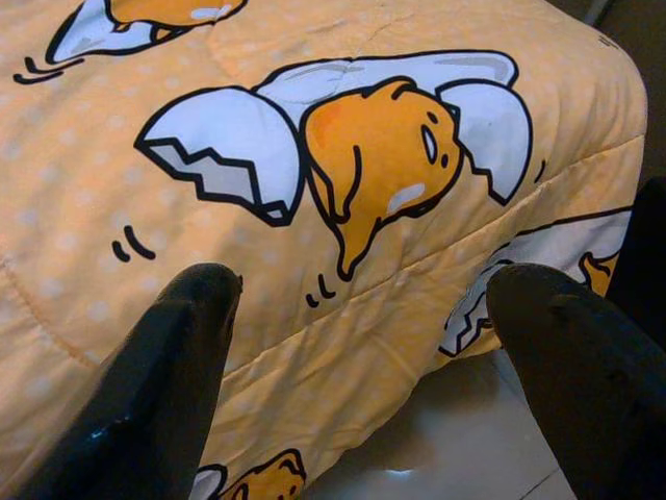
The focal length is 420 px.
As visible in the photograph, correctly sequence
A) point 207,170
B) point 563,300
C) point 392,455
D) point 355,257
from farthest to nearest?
1. point 392,455
2. point 355,257
3. point 207,170
4. point 563,300

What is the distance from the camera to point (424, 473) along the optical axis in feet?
2.373

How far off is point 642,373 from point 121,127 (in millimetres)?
290

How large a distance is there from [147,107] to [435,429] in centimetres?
72.6

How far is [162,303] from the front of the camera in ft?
0.256

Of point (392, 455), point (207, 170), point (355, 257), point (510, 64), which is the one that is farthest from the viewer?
point (392, 455)

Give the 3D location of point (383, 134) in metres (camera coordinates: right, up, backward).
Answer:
(0.041, 0.086, -0.328)

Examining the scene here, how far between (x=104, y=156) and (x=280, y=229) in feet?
0.377

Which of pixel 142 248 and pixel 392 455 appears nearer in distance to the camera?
pixel 142 248

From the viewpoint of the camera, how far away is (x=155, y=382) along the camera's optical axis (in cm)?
6.0

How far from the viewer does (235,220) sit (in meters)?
0.269

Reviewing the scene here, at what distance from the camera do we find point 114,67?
0.991 ft

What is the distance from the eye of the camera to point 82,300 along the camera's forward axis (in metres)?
0.230

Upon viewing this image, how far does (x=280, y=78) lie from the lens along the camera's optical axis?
32.9 cm

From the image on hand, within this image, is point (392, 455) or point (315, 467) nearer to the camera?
point (315, 467)

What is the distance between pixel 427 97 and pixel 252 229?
19.3cm

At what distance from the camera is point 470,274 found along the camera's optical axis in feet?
1.308

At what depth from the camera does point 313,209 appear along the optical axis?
29.5 centimetres

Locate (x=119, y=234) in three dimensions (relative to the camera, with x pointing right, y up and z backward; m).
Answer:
(-0.121, 0.006, -0.241)

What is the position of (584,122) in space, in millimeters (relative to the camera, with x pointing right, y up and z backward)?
(245, 120, -405)

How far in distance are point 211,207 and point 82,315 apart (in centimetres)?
9.3

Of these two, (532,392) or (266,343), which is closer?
(532,392)

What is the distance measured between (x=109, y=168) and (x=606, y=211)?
1.551 ft
